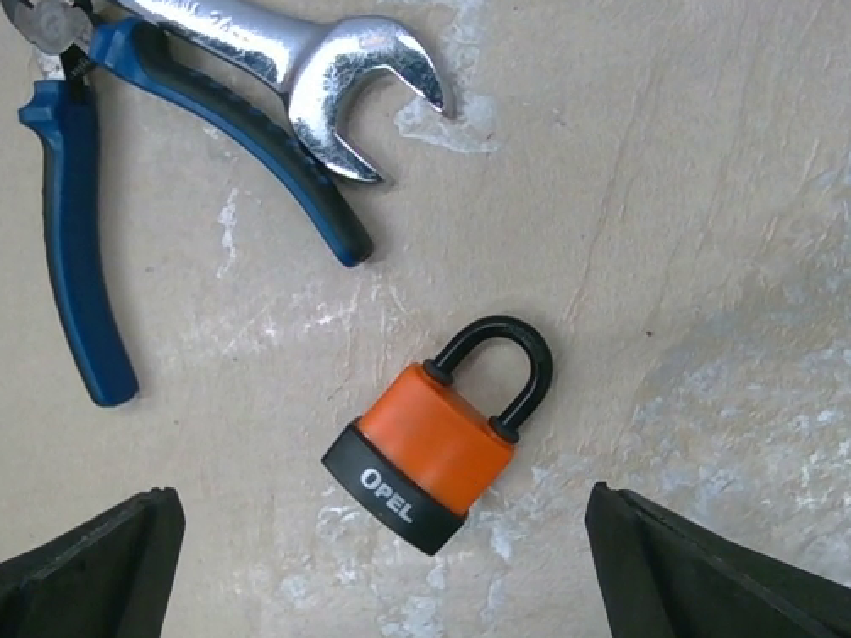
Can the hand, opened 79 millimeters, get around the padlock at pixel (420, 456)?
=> yes
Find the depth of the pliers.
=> 233 millimeters
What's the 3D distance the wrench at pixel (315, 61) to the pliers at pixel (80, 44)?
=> 79 millimeters
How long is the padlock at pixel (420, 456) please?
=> 72 millimeters
